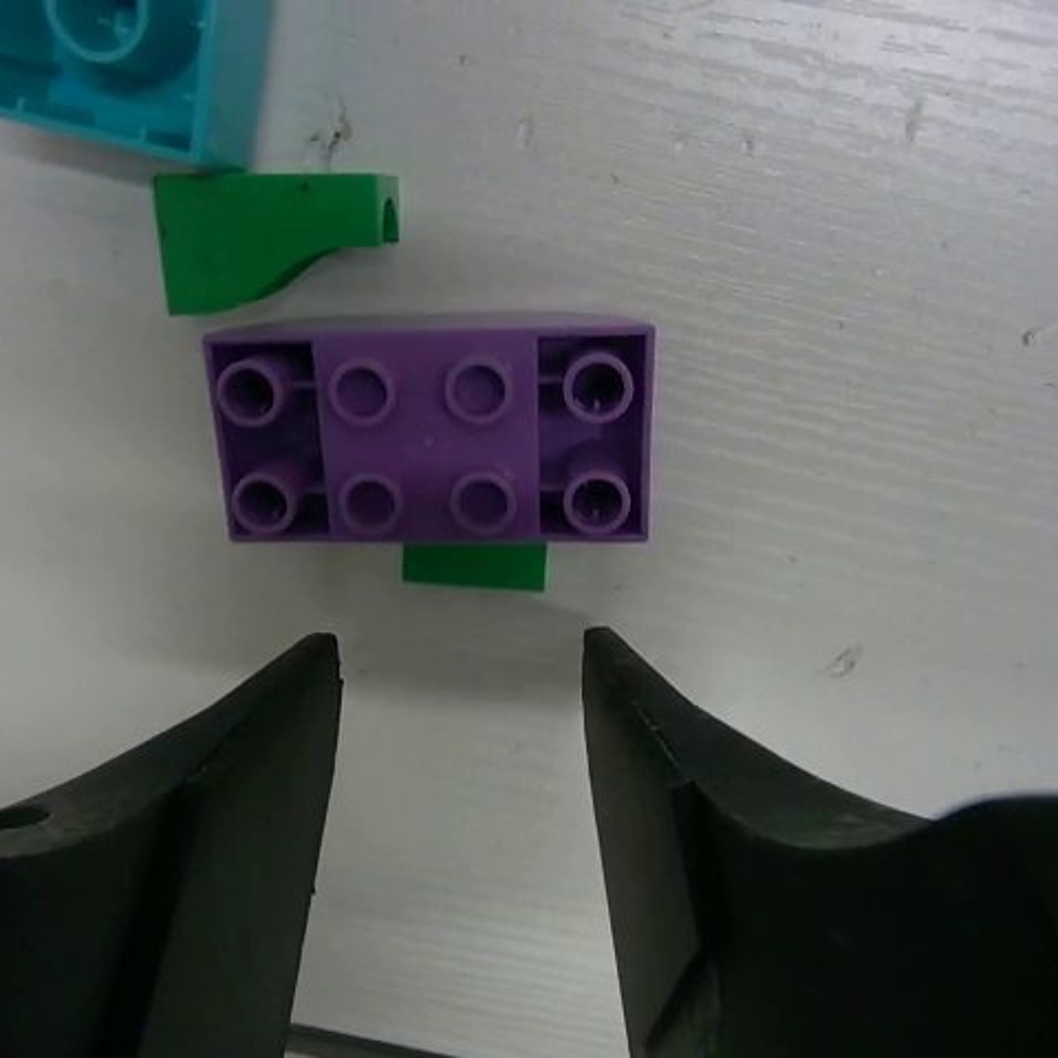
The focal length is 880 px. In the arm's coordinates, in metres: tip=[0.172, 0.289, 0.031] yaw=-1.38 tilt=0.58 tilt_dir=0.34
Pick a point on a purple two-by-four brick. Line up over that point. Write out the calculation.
Purple two-by-four brick: at (450, 428)
Where the gripper would land: (466, 630)
Gap right in the picture ≈ 0.002 m
Gap up in the picture ≈ 0.040 m
Picture right, in the arm's axes = (cos(yaw), sin(yaw)) = (cos(-1.38), sin(-1.38)) = (0.190, -0.982)
Picture up, in the arm's axes = (-sin(yaw), cos(yaw)) = (0.982, 0.190)
Move = gap right · picture right + gap up · picture up = 0.002 · (0.190, -0.982) + 0.040 · (0.982, 0.190) = (0.040, 0.006) m
Target = tip + move = (0.172, 0.289) + (0.040, 0.006) = (0.212, 0.295) m
Distance to move = √(0.040² + 0.006²) = 0.040 m
Lined up to begin with (within 0.02 m)? 0.040 ≥ 0.02, so no
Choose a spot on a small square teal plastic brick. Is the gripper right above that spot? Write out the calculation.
Small square teal plastic brick: at (157, 78)
Where the gripper would land: (466, 630)
Gap right in the picture ≈ -0.034 m
Gap up in the picture ≈ 0.087 m
Picture right, in the arm's axes = (cos(yaw), sin(yaw)) = (cos(-1.38), sin(-1.38)) = (0.190, -0.982)
Picture up, in the arm's axes = (-sin(yaw), cos(yaw)) = (0.982, 0.190)
Move = gap right · picture right + gap up · picture up = -0.034 · (0.190, -0.982) + 0.087 · (0.982, 0.190) = (0.079, 0.050) m
Target = tip + move = (0.172, 0.289) + (0.079, 0.050) = (0.251, 0.339) m
Distance to move = √(0.079² + 0.050²) = 0.093 m
Lined up (within 0.02 m)? 0.093 ≥ 0.02, so no
